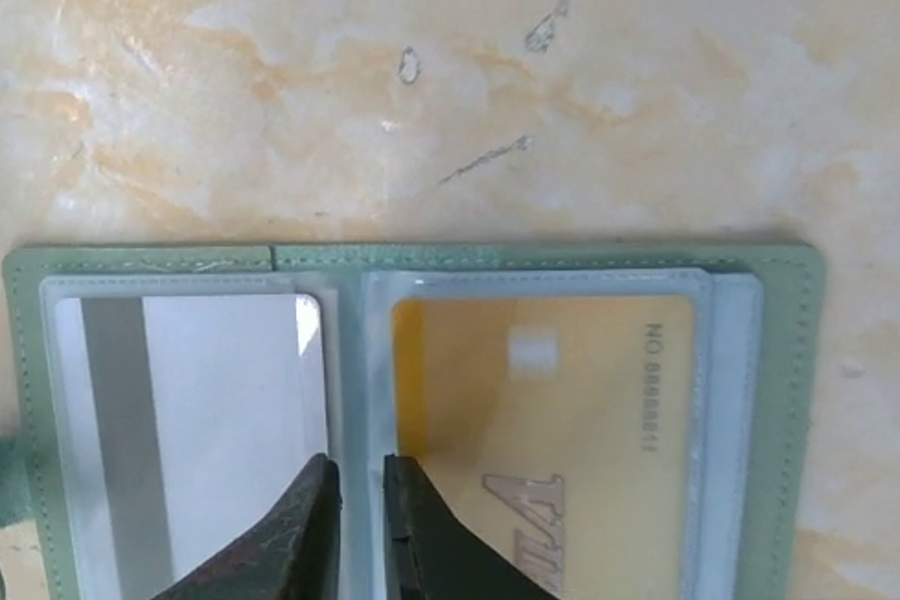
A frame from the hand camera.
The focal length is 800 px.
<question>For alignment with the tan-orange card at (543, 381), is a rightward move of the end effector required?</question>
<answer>Yes.</answer>
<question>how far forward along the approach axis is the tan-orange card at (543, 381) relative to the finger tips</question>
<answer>1.6 centimeters.</answer>
